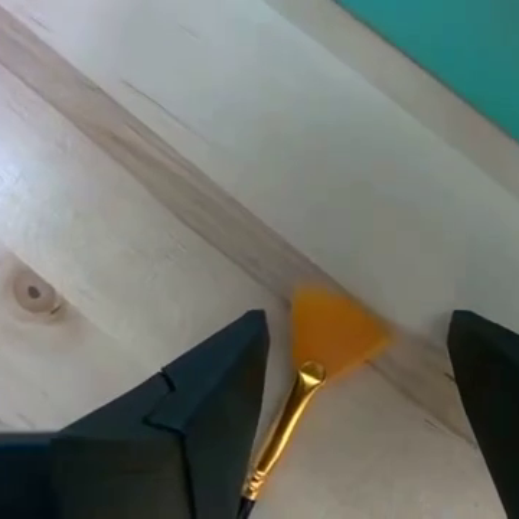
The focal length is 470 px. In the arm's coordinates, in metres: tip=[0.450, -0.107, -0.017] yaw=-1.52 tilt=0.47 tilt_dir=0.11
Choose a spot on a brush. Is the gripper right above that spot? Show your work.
Brush: at (342, 336)
Going straight down, the gripper lands at: (369, 334)
Error right in the picture ≈ -0.006 m
Error up in the picture ≈ 0.000 m
Picture right, in the arm's axes = (cos(yaw), sin(yaw)) = (cos(-1.52), sin(-1.52)) = (0.051, -0.999)
Picture up, in the arm's axes = (-sin(yaw), cos(yaw)) = (0.999, 0.051)
Move = error right · picture right + error up · picture up = -0.006 · (0.051, -0.999) + 0.000 · (0.999, 0.051) = (0.000, 0.006) m
Goal = tip + move = (0.450, -0.107) + (0.000, 0.006) = (0.450, -0.101) m
Length of the move = √(0.000² + 0.006²) = 0.006 m
Lined up (within 0.02 m)? 0.006 < 0.02, so yes
